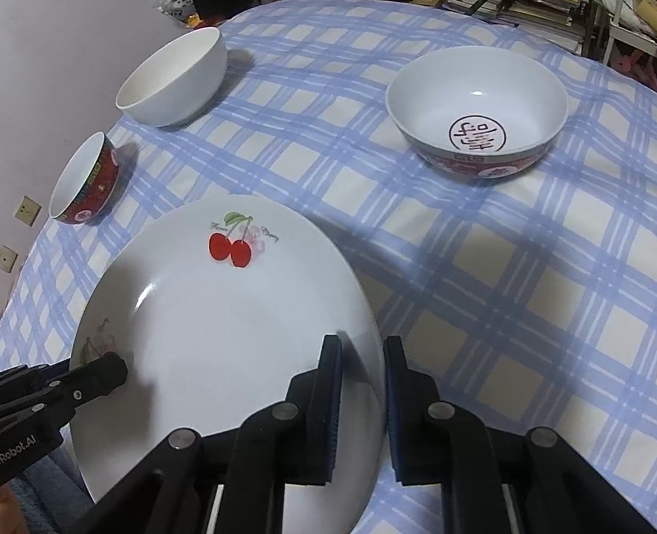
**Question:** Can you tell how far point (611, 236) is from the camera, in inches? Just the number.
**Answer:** 6.0

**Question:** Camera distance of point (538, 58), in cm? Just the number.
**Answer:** 21.9

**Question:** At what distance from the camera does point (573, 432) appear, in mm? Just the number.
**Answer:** 129

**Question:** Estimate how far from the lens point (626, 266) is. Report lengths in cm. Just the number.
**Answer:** 14.3

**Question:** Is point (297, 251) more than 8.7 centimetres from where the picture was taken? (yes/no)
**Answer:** yes

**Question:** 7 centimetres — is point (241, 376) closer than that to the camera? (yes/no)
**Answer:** no

